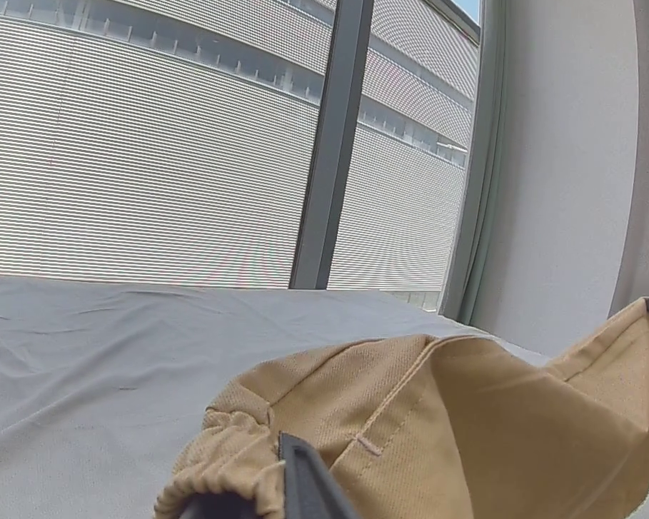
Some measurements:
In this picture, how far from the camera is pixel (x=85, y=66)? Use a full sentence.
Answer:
The camera is separated from pixel (x=85, y=66) by 878 mm.
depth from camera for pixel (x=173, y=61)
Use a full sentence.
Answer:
Along the camera's viewing axis, pixel (x=173, y=61) is 1070 mm out.
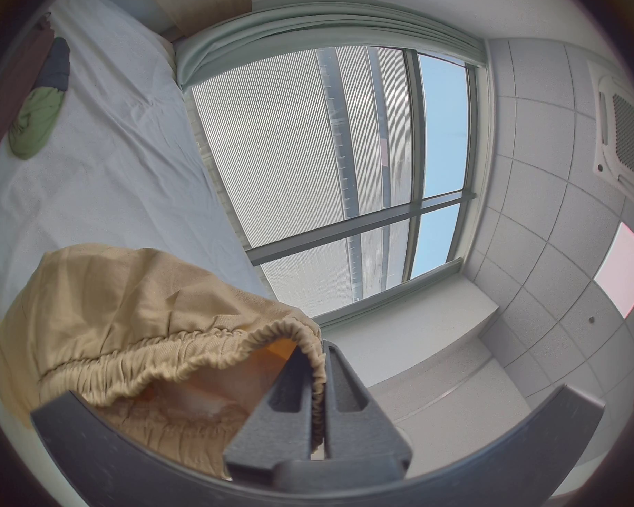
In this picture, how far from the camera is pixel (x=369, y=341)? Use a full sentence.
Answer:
The camera is separated from pixel (x=369, y=341) by 1801 mm.
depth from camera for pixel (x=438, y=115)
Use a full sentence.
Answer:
Along the camera's viewing axis, pixel (x=438, y=115) is 1197 mm out.
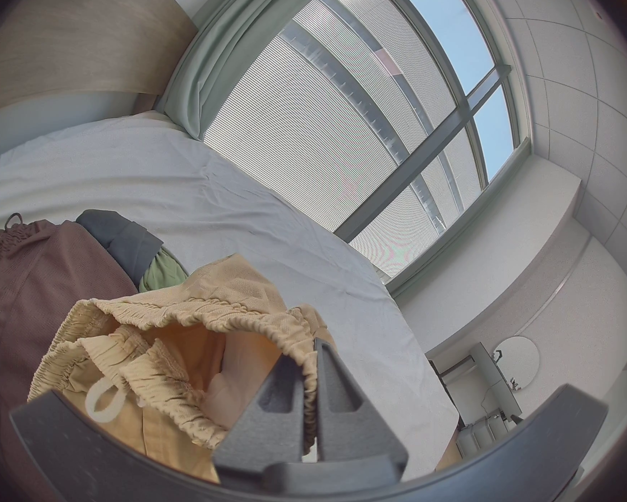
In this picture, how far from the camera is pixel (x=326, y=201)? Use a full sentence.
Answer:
The camera is separated from pixel (x=326, y=201) by 1443 mm.
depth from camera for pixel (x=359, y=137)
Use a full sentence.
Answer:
Along the camera's viewing axis, pixel (x=359, y=137) is 1166 mm out.
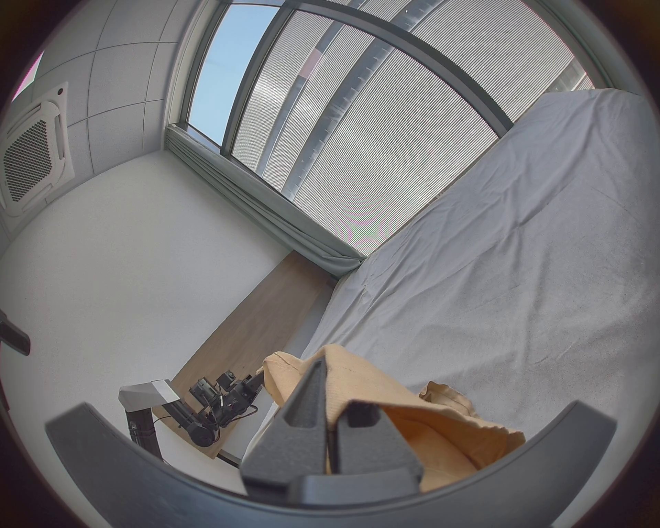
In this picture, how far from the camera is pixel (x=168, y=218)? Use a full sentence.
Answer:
The camera is separated from pixel (x=168, y=218) by 1094 mm.
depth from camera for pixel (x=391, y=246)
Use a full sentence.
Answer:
Along the camera's viewing axis, pixel (x=391, y=246) is 1055 mm out.
